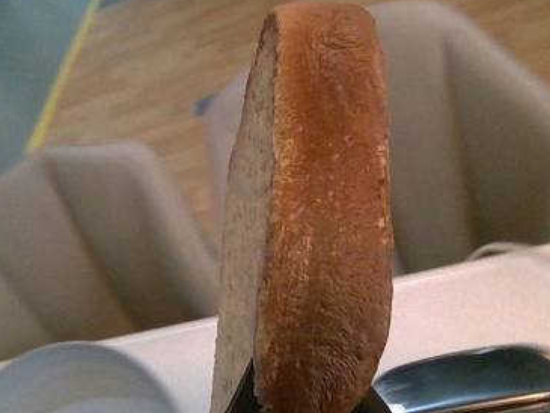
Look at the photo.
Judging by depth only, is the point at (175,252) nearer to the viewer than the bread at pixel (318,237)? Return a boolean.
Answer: false
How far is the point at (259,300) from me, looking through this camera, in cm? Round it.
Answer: 8 centimetres
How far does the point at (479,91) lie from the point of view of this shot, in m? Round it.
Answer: 0.79 metres
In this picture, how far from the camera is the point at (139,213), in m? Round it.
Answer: 0.82 metres
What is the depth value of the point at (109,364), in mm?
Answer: 322 millimetres
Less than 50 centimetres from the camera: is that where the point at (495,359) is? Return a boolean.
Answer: true
